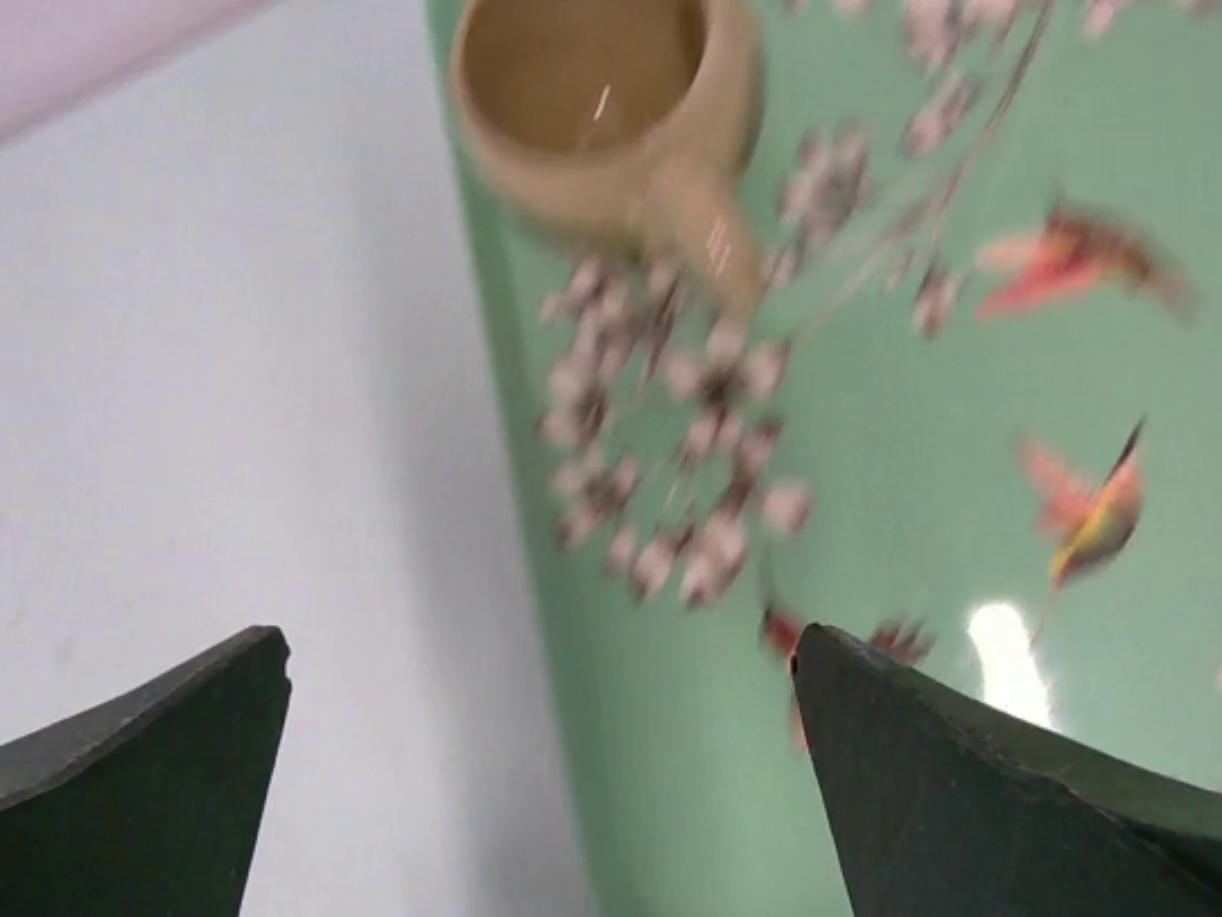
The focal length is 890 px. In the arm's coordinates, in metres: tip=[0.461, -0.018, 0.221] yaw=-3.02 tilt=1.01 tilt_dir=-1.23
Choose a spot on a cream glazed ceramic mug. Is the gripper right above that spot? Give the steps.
Cream glazed ceramic mug: at (606, 107)
Spot straight below the gripper: (715, 630)
Gap right in the picture ≈ -0.034 m
Gap up in the picture ≈ 0.201 m
Picture right, in the arm's axes = (cos(yaw), sin(yaw)) = (cos(-3.02), sin(-3.02)) = (-0.993, -0.121)
Picture up, in the arm's axes = (-sin(yaw), cos(yaw)) = (0.121, -0.993)
Move = gap right × picture right + gap up × picture up = -0.034 × (-0.993, -0.121) + 0.201 × (0.121, -0.993) = (0.058, -0.195) m
New position = tip + move = (0.461, -0.018) + (0.058, -0.195) = (0.519, -0.213) m
Length of the move = √(0.058² + (-0.195)²) = 0.203 m
Lined up (within 0.02 m)? 0.203 ≥ 0.02, so no
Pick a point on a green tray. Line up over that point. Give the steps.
Green tray: at (911, 400)
Spot straight below the gripper: (715, 630)
Gap right in the picture ≈ 0.072 m
Gap up in the picture ≈ 0.082 m
Picture right, in the arm's axes = (cos(yaw), sin(yaw)) = (cos(-3.02), sin(-3.02)) = (-0.993, -0.121)
Picture up, in the arm's axes = (-sin(yaw), cos(yaw)) = (0.121, -0.993)
Move = gap right × picture right + gap up × picture up = 0.072 × (-0.993, -0.121) + 0.082 × (0.121, -0.993) = (-0.062, -0.090) m
New position = tip + move = (0.461, -0.018) + (-0.062, -0.090) = (0.399, -0.108) m
Length of the move = √((-0.062)² + (-0.090)²) = 0.109 m
Already lined up (within 0.02 m)? 0.109 ≥ 0.02, so no
